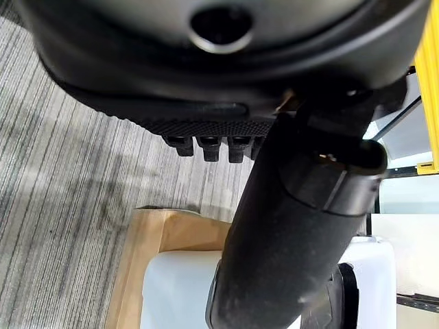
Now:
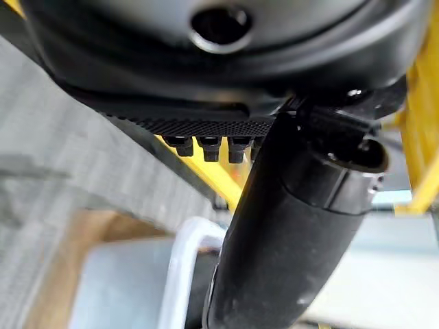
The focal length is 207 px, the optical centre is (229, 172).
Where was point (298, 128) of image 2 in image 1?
on the gripper
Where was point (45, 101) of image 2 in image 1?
hidden
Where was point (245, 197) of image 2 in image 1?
on the gripper
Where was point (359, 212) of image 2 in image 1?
on the gripper
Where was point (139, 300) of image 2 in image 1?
out of view
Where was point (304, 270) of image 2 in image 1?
on the gripper
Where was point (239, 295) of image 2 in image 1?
on the gripper
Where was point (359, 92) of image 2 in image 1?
on the gripper
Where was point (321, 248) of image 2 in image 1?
on the gripper
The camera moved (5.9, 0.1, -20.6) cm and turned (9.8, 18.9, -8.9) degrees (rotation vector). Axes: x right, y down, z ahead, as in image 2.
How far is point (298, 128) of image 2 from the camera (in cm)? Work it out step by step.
Match in image 1: it moves with the camera, so can't triangulate
Depth ≈ 6.3 cm
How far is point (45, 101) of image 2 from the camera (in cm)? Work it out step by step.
Match in image 1: hidden, so can't triangulate
Depth ≈ 54.1 cm
